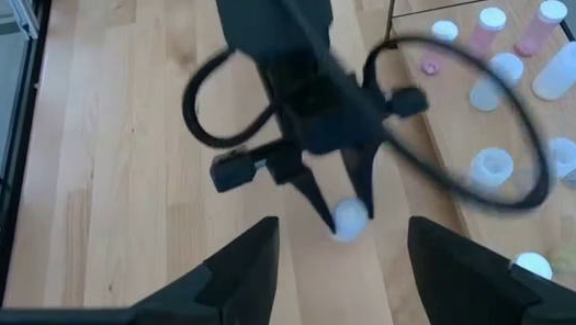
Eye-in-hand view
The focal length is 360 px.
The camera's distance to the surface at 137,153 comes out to 19 inches.
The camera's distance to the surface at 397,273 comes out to 15 inches.
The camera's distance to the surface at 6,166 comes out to 19 inches.
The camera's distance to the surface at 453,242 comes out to 3 inches.
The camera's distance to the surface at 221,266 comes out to 3 inches.
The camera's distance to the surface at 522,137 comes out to 14 inches.
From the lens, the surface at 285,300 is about 15 inches away.
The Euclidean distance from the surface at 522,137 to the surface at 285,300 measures 12 inches.
